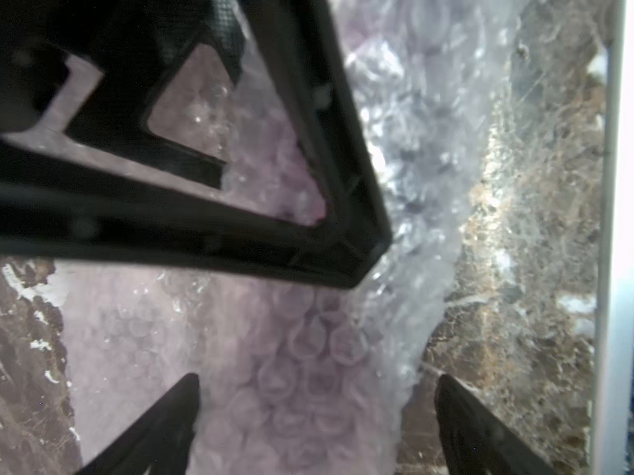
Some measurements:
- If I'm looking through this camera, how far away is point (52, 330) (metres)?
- Around 0.177 m
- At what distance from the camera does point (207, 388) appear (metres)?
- Around 0.139 m
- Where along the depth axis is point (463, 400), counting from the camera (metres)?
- Around 0.080 m
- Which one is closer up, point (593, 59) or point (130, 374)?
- Point (593, 59)
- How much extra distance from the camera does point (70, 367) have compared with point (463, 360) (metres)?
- Around 0.064 m
